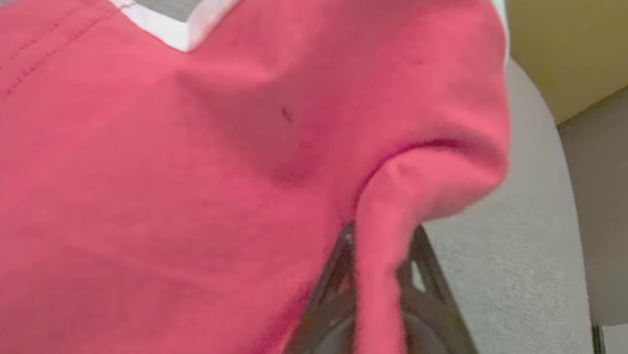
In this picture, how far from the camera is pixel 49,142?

I'd say 146 mm.

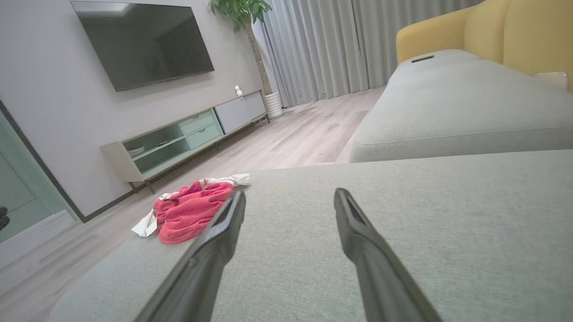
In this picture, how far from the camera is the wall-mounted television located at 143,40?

I'd say 2063 mm.

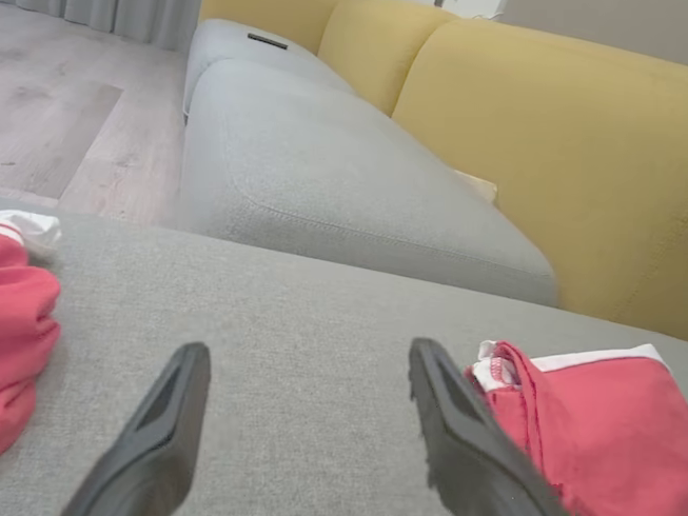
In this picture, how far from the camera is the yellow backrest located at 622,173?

I'd say 840 mm.

